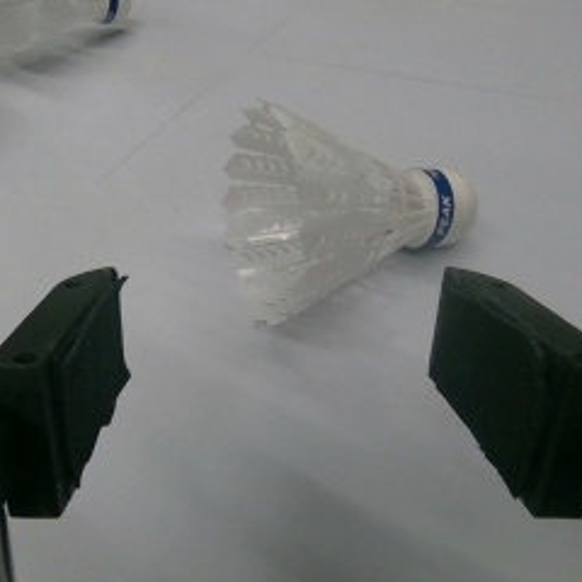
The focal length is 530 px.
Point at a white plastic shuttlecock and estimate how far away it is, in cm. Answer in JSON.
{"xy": [326, 207], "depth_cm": 13.4}
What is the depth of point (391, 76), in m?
0.268
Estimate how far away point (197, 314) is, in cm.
17.1
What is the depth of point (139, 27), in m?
0.334
